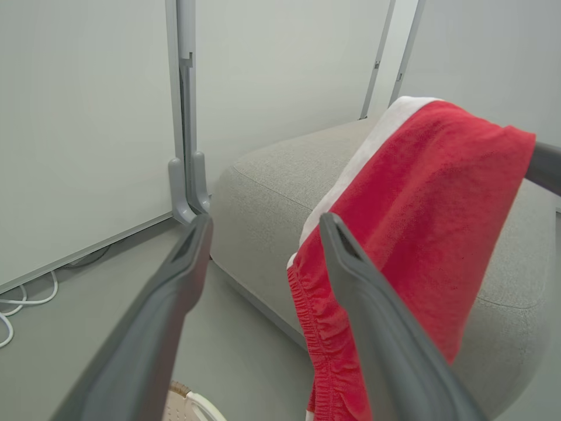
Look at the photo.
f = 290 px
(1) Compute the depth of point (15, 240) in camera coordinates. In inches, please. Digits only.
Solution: 21.4
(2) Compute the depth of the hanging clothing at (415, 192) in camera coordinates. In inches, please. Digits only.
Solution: 6.5
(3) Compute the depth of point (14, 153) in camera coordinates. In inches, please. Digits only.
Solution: 19.1
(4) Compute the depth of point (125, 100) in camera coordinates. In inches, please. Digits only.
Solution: 23.7
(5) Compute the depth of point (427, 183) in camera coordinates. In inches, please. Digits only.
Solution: 6.3
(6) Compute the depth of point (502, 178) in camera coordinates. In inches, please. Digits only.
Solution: 5.5
